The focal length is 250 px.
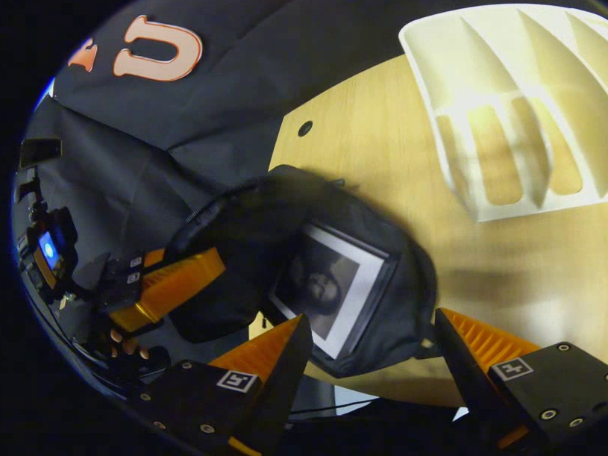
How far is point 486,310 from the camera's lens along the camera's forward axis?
0.20m

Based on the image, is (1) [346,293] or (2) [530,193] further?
(1) [346,293]

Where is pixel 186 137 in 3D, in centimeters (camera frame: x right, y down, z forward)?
(-49.5, -39.0, 82.3)

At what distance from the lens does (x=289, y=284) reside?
399 mm

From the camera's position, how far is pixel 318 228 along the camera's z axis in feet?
1.22

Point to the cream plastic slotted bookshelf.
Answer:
[553, 107]

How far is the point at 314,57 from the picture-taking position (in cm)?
44.9

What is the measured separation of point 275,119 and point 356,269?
69.5cm

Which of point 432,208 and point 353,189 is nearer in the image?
point 432,208

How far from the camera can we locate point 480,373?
0.06 meters

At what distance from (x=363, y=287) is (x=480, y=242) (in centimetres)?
15.9

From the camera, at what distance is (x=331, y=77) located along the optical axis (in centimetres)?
52.7

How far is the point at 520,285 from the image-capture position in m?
0.17

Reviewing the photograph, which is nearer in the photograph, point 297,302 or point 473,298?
point 473,298

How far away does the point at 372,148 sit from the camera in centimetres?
40.3

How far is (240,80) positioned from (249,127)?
279 mm

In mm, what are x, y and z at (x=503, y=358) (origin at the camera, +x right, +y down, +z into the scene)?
(81, 69, 62)

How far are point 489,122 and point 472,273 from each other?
24.2 centimetres

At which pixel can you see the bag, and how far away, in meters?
(370, 232), 0.309 meters
